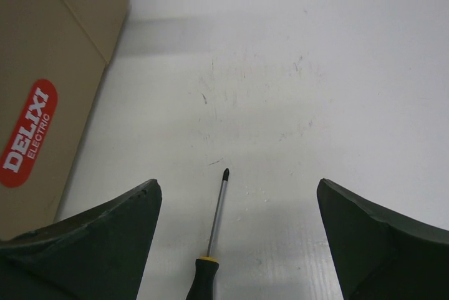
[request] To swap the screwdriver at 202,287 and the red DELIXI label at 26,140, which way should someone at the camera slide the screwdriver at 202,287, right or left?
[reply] Left
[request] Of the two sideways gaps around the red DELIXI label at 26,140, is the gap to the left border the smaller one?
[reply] Yes
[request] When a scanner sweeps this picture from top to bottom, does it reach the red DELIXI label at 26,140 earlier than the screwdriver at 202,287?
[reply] Yes
